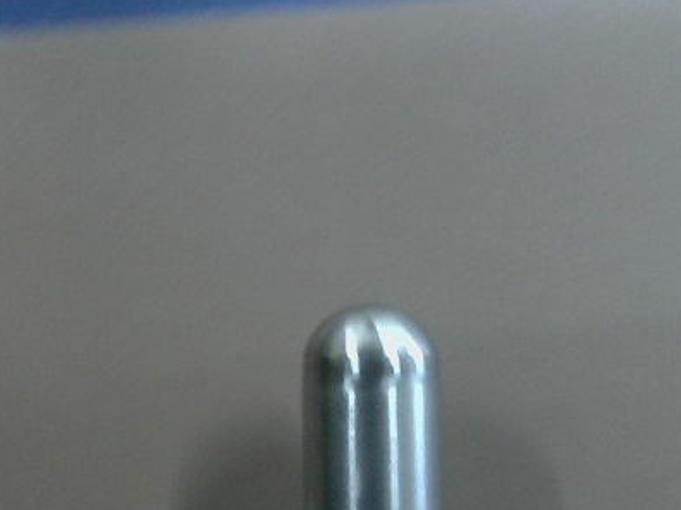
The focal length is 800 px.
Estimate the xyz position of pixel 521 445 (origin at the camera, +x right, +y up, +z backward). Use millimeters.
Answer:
(41, -43, -183)

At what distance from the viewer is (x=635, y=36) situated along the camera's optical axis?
190 millimetres

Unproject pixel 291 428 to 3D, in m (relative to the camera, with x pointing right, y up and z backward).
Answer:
(-0.011, -0.039, -0.179)

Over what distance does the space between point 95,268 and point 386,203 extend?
67 mm

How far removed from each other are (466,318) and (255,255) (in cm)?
5.0

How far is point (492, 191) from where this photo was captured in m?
0.185

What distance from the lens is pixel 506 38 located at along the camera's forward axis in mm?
187

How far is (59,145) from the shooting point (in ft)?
0.586

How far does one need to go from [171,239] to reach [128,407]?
0.127ft

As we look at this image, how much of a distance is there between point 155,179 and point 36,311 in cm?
3.9

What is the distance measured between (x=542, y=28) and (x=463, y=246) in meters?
0.054

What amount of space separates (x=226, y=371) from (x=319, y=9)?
0.086 meters

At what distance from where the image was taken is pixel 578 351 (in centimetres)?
18.5

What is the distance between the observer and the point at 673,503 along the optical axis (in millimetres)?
185

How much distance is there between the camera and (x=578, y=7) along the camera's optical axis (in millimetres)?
189

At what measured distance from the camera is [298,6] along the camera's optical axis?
184 mm

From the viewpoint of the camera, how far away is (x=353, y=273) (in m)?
0.182

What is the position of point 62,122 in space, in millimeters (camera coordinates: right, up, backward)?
(-63, 30, -179)
